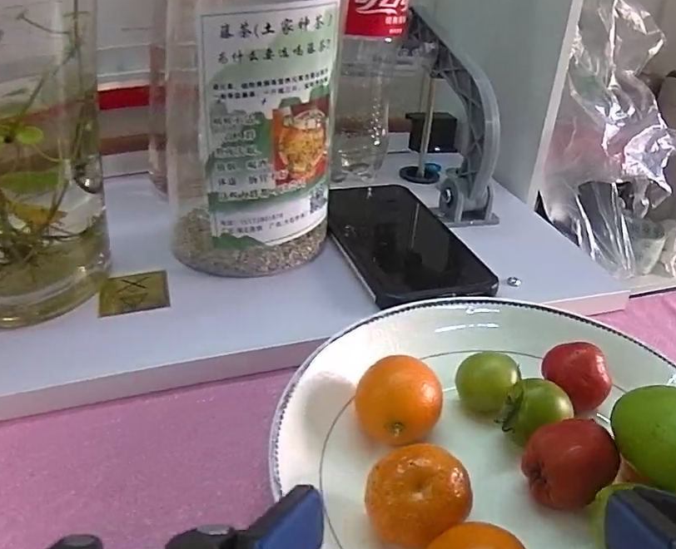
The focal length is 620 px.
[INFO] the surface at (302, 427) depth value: 231 mm
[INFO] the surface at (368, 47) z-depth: 409 mm
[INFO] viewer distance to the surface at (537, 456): 213 mm
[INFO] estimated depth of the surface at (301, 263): 352 mm
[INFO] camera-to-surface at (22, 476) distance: 229 mm
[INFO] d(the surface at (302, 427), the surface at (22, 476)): 125 mm
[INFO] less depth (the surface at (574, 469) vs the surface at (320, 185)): The surface at (574, 469)
